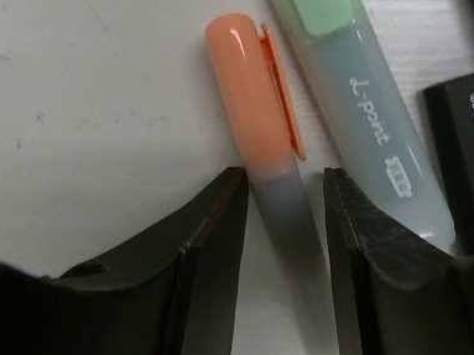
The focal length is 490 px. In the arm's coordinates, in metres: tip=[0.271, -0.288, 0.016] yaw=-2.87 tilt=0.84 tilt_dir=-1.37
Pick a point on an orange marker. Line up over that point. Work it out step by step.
Orange marker: at (245, 59)
Where the gripper would land: (283, 175)
Error right in the image ≈ -0.011 m
Error up in the image ≈ 0.035 m
Image right, in the arm's axes = (cos(yaw), sin(yaw)) = (cos(-2.87), sin(-2.87)) = (-0.963, -0.268)
Image up, in the arm's axes = (-sin(yaw), cos(yaw)) = (0.268, -0.963)
Move = error right × image right + error up × image up = -0.011 × (-0.963, -0.268) + 0.035 × (0.268, -0.963) = (0.020, -0.031) m
Target = tip + move = (0.271, -0.288) + (0.020, -0.031) = (0.291, -0.319) m
Length of the move = √(0.020² + (-0.031)²) = 0.037 m
Lined up before moving (within 0.02 m)? 0.037 ≥ 0.02, so no
